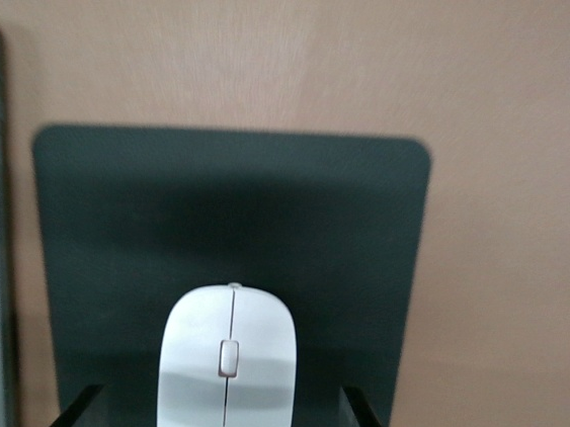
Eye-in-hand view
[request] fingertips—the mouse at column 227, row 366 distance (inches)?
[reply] 0.5
